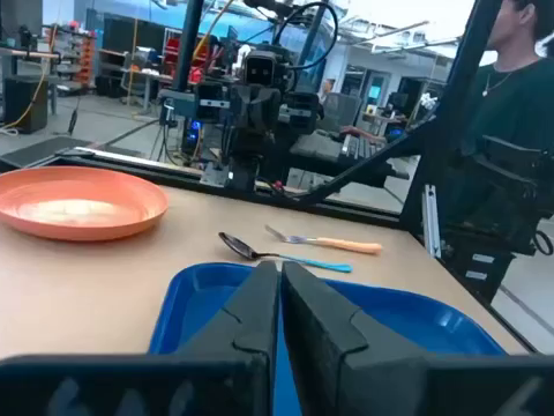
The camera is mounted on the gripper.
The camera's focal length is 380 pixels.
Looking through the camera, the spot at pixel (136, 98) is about 4726mm away.
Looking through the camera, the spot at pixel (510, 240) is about 976mm away.
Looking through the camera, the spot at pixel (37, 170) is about 602mm away.
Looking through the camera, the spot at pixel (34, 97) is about 3845mm away.
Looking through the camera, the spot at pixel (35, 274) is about 402mm away.
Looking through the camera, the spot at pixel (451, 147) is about 825mm away.
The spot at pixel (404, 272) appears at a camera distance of 678mm.
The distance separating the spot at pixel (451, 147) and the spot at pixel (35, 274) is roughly 797mm.
